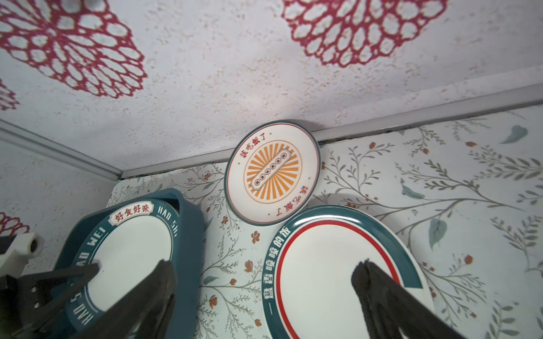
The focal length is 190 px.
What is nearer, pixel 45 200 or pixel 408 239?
pixel 408 239

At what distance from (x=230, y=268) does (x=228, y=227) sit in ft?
0.200

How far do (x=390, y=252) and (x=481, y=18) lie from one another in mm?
248

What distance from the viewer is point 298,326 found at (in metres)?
0.224

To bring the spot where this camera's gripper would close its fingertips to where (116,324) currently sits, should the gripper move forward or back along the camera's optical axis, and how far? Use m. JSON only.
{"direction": "back", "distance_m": 0.034}

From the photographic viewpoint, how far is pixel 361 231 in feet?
0.763

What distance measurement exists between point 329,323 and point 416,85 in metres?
0.312

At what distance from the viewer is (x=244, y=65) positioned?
0.871ft

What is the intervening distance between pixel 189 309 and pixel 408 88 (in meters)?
0.432

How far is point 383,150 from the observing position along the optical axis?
268 mm

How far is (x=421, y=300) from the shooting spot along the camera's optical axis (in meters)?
0.182

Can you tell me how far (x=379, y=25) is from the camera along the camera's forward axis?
209 mm

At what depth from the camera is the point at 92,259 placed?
312mm

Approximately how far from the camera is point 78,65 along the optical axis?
0.926ft

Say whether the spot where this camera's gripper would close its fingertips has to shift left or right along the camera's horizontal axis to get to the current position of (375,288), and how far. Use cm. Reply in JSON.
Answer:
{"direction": "right", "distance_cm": 4.7}

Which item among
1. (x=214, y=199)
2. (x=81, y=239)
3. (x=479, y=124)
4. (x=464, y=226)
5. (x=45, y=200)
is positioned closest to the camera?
(x=464, y=226)

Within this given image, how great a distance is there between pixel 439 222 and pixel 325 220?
123 millimetres

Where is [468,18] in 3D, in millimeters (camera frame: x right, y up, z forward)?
(207, 142, 197)

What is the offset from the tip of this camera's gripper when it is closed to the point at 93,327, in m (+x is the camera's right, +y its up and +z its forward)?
(-0.053, 0.004, -0.037)

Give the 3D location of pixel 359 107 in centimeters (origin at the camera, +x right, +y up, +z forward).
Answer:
(14.7, 8.8, 31.0)

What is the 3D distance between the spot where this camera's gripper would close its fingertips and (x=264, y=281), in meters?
0.182

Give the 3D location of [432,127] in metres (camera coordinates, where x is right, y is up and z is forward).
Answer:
(0.217, 0.047, 0.252)

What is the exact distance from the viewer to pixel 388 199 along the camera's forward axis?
0.242m

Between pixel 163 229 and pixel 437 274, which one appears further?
pixel 163 229

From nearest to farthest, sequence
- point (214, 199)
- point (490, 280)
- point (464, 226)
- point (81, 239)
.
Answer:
point (490, 280) < point (464, 226) < point (214, 199) < point (81, 239)

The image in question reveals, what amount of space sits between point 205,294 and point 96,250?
0.202 metres
